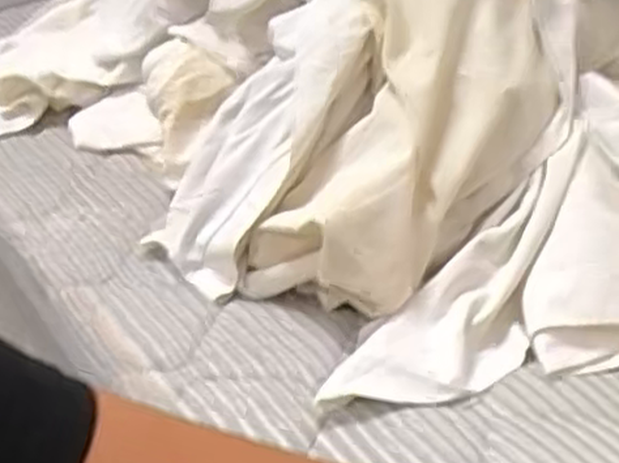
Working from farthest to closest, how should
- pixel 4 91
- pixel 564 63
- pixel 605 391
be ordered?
pixel 4 91
pixel 564 63
pixel 605 391

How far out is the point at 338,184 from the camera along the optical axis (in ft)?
2.15

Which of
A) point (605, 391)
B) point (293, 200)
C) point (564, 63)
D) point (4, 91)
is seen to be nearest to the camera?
point (605, 391)

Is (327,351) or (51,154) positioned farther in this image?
(51,154)

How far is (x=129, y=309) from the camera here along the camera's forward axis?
27.56 inches

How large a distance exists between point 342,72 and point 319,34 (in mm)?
49

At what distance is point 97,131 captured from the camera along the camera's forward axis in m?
1.01

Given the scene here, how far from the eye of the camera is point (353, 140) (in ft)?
2.25

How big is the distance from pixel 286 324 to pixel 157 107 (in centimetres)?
36.8

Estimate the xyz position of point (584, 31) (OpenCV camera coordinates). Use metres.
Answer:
(0.279, -0.202, 0.865)

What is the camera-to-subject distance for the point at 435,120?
70.1 centimetres

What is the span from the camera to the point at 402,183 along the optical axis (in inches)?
24.73

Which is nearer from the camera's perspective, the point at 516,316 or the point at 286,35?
the point at 516,316

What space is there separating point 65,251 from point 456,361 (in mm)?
379

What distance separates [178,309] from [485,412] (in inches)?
10.03

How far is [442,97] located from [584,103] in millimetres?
136

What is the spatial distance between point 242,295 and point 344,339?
10.4cm

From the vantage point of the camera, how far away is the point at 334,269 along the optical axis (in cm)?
62.9

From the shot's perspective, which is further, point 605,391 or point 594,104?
point 594,104

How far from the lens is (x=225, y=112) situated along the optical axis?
804 mm

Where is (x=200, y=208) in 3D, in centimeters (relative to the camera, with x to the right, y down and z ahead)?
(-9.4, -2.0, 75.0)

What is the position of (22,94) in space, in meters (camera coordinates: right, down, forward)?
(-0.352, -0.169, 1.072)

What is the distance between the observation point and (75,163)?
0.97m
